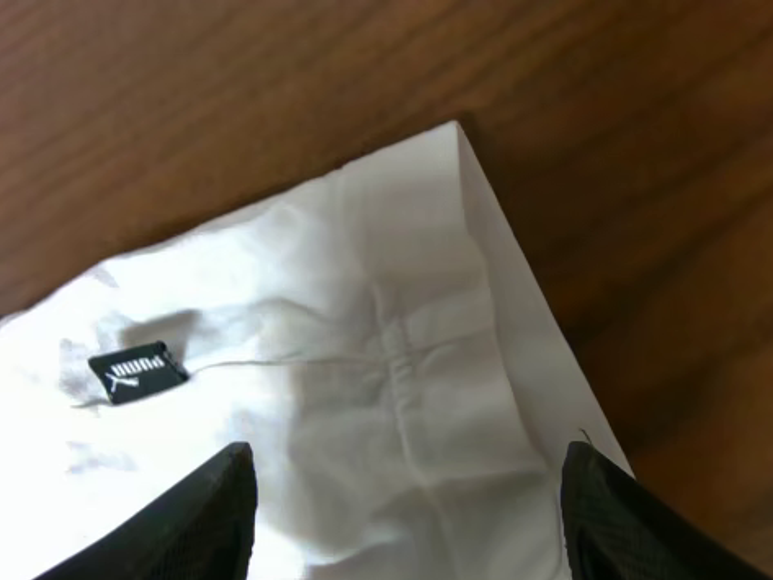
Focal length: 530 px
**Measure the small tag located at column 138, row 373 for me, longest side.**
1.6 centimeters

